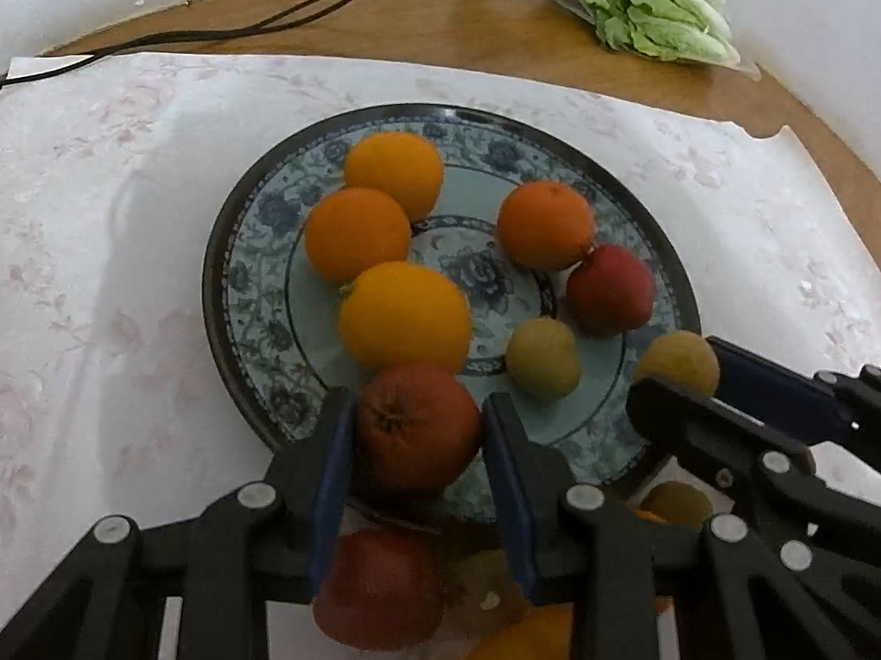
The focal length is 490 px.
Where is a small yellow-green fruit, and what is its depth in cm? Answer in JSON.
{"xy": [542, 358], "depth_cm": 13.8}
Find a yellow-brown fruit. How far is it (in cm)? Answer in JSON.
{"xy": [677, 364], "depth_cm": 12.2}
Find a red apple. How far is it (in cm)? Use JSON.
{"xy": [609, 289], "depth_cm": 14.9}
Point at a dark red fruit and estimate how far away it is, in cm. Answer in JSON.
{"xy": [416, 426], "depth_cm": 10.5}
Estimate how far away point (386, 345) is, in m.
0.123
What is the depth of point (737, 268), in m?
0.211
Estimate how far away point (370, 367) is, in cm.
12.7
